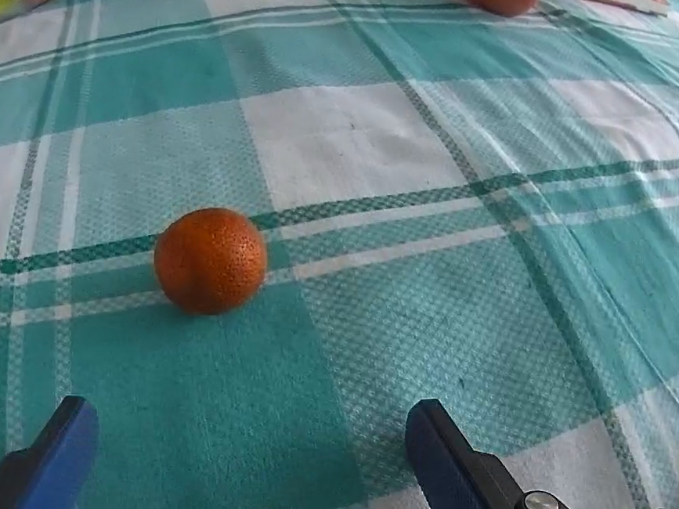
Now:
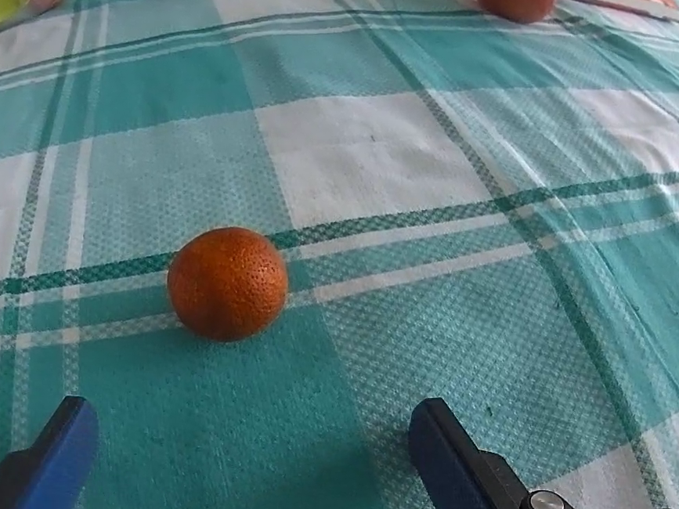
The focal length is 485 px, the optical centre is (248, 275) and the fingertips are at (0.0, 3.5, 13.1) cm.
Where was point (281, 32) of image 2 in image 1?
[268, 25]
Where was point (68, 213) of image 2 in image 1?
[61, 198]
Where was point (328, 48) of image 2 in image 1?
[313, 41]
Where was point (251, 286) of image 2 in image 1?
[231, 261]
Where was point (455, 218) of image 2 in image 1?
[430, 201]
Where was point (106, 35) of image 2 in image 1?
[97, 29]
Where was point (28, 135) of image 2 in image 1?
[22, 125]
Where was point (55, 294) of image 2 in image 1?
[49, 273]
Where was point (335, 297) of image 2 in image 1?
[313, 275]
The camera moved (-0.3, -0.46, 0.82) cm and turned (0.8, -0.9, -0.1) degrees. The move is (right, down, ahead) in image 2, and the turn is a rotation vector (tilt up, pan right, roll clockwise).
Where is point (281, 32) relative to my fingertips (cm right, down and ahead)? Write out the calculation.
Match in image 1: (268, 25)
Lens distortion: too large to triangulate
Depth ≈ 25.1 cm
Right of the camera ≈ 1.9 cm
Down from the camera ≈ -13.9 cm
From the fingertips = (right, down, depth) - fingertips = (1.9, -13.9, 25.1) - (0.0, 3.5, 13.1) = (1.9, -17.4, 12.0) cm
Is that point where the fingertips would close? no
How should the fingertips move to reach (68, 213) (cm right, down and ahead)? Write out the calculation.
Match in image 1: (61, 198)
Lens distortion: small
Without the rotation = (61, 198) rotated by (-0.8, 0.9, 0.1) degrees = (70, 205)
Parallax in y = 205 - 213 = -8 px, too small to triangulate
Depth ≈ 17.4 cm
Right of the camera ≈ -6.8 cm
Down from the camera ≈ -2.4 cm
From the fingertips = (right, down, depth) - fingertips = (-6.8, -2.4, 17.4) - (0.0, 3.5, 13.1) = (-6.8, -5.9, 4.3) cm
Is that point where the fingertips would close? no
